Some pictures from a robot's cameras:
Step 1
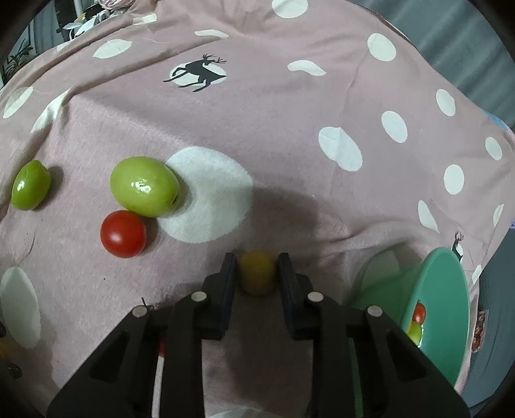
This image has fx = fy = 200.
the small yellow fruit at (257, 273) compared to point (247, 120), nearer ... The small yellow fruit at (257, 273)
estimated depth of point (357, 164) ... 21.4 cm
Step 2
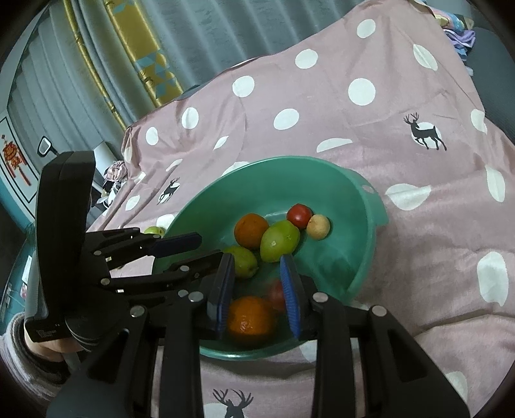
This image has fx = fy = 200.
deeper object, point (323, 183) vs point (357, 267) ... Point (323, 183)
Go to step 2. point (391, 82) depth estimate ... 28.6 cm
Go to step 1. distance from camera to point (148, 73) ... 16.2 cm
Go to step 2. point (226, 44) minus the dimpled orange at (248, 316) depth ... 54.4 cm
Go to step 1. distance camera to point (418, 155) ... 29.2 cm
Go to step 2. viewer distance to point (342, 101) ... 38.1 cm
